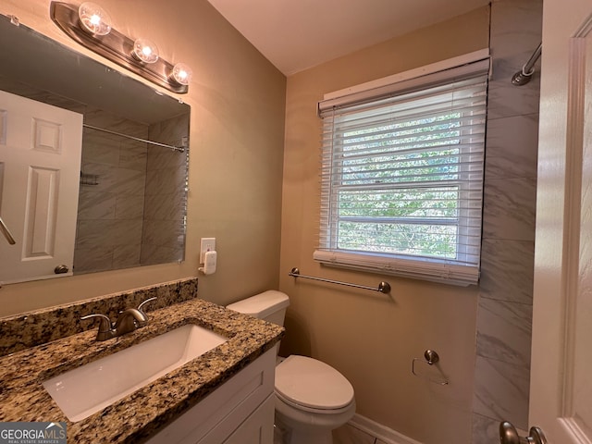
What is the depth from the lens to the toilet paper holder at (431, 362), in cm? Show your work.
Edges: (412, 358), (448, 384)
Physical size parallel to the image plane ~ 23.9 cm
Apparent size = sqrt((448 - 412)**2 + (384 - 358)**2) = 44 px
Focal length ~ 230 px
Depth = focal length * physical size / apparent size = 230 * 23.9 / 44 = 124.9 cm
